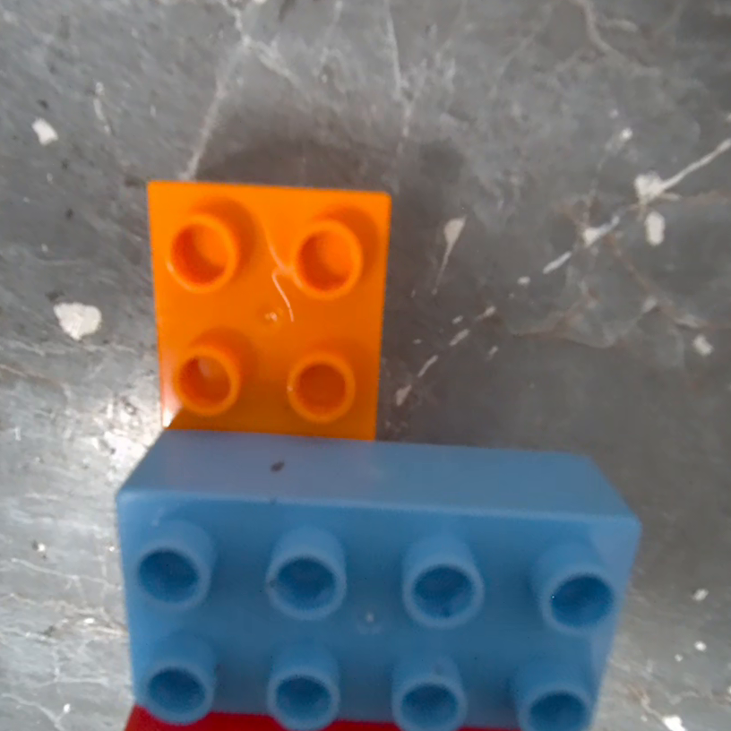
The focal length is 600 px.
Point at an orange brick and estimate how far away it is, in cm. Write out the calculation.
Location: (268, 261)
Endpoints: (155, 303), (382, 317)
Apparent size = sqrt((382 - 155)^2 + (317 - 303)^2) = 227 px
Physical size: about 3.1 cm
Distance = focal length * physical size / apparent size = 600 * 3.1 / 227 = 8.2 cm
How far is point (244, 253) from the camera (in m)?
0.080
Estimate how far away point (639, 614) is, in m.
0.121
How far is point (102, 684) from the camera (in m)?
0.131
